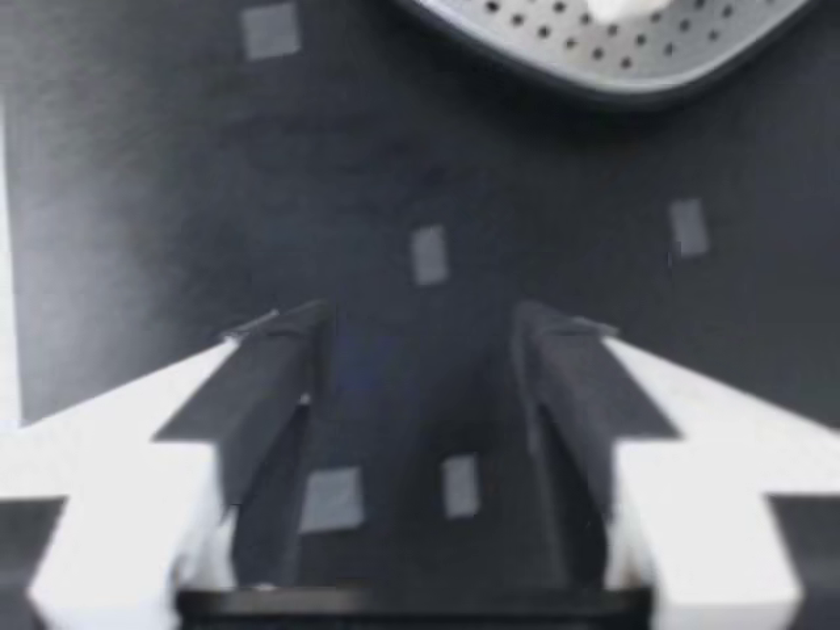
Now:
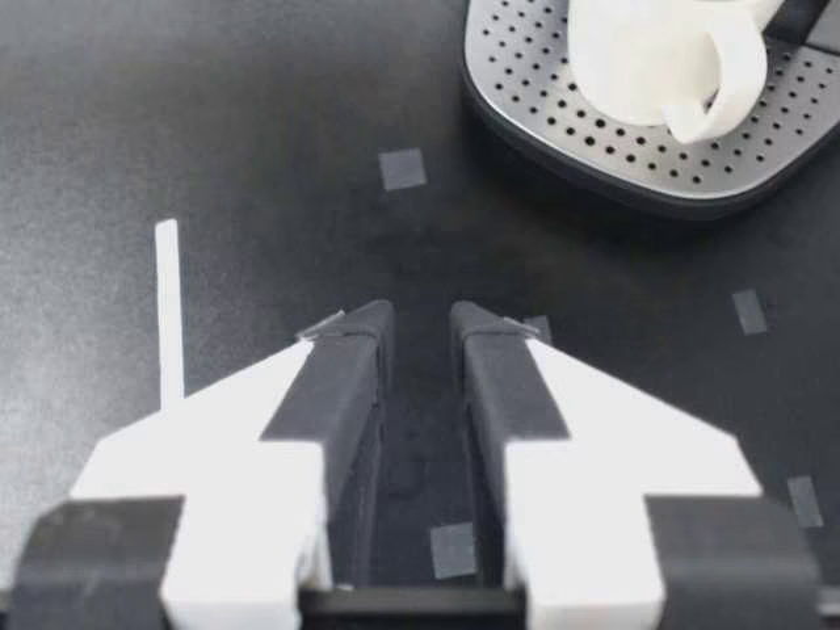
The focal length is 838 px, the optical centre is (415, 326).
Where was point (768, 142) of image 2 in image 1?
[727, 12]
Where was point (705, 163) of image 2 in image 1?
[640, 40]
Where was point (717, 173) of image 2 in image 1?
[655, 55]
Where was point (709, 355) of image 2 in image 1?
[632, 280]
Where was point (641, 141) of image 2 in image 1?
[564, 5]
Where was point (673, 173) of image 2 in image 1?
[602, 52]
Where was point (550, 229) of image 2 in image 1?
[453, 114]
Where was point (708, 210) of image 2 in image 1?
[642, 102]
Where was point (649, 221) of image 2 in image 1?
[576, 106]
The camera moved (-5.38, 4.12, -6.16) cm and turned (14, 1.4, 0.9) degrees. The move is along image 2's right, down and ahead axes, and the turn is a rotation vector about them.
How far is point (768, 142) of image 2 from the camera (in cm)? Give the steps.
Match in image 1: (727, 12)
Lens distortion: small
Without the rotation = (727, 12) rotated by (-14, -1.4, -0.9) degrees = (684, 227)
Disparity in y = 227 - 142 = 85 px
Pixels from centre = 227 - 326 = -99 px
Depth = (focal length * move down - pixels from centre * move ahead) / disparity = (838 * 4.12 - (-99) * (-6.16)) / 85 = (3452.56 - 609.84) / 85 = 2842.72 / 85 = 33.4 cm
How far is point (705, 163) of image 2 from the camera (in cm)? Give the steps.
Match in image 1: (640, 40)
Lens distortion: small
Without the rotation = (640, 40) rotated by (-14, -1.4, -0.9) degrees = (605, 253)
Disparity in x = 605 - 705 = -100 px
Pixels from centre = 605 - 415 = 190 px
Depth = (focal length * move right - pixels from centre * move ahead) / disparity = (838 * (-5.38) - 190 * (-6.16)) / (-100) = (-4508.44 - (-1170.4)) / (-100) = -3338.04 / (-100) = 33.4 cm
